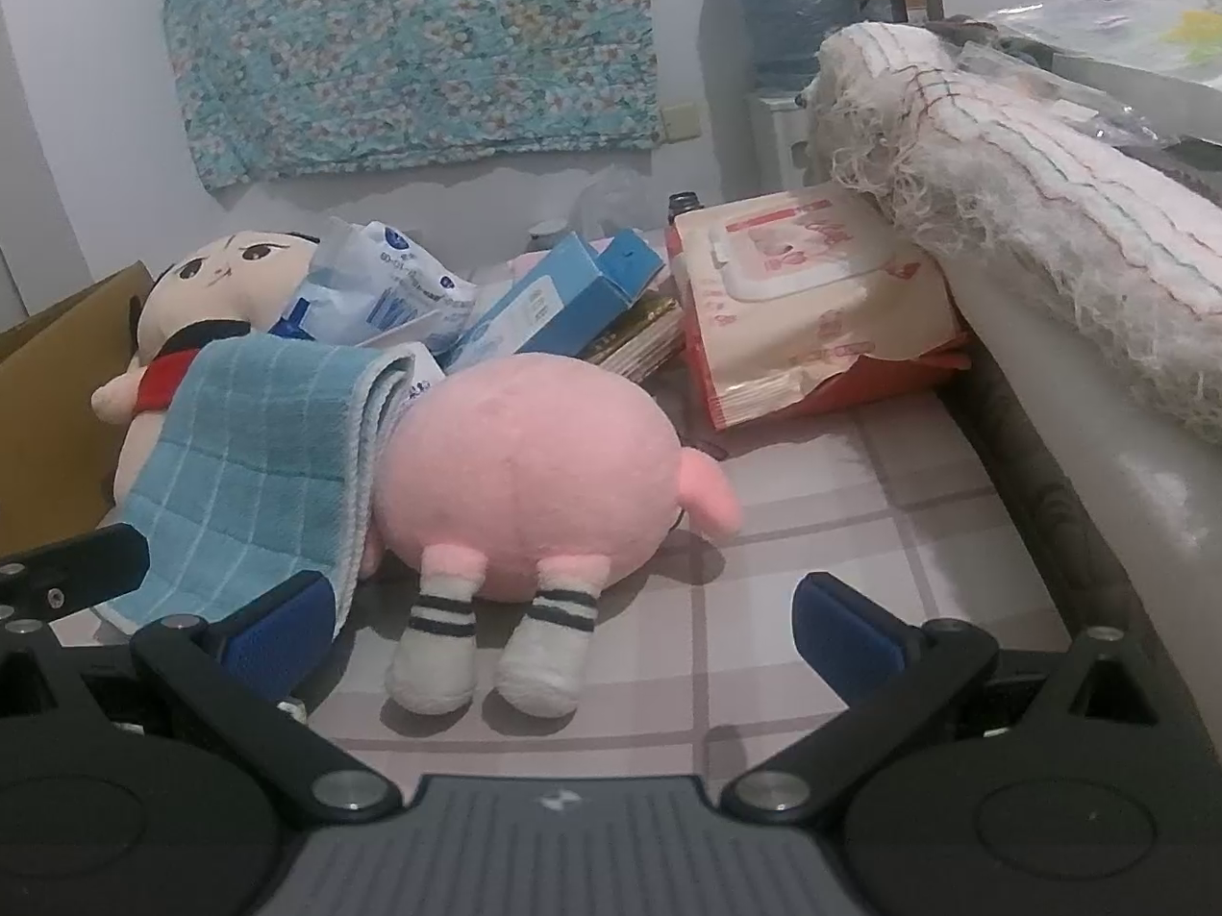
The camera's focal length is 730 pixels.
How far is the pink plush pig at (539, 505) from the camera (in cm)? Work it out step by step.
Physical span: about 12.3 cm
Edges: (388, 672), (643, 391)
Span in the image = sqrt((643 - 388)^2 + (672 - 391)^2) = 379 px
Depth = focal length * physical span / span in the image = 730 * 12.3 / 379 = 23.7 cm
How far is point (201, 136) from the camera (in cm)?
167.1
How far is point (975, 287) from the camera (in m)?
0.233
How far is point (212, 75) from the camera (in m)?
1.595
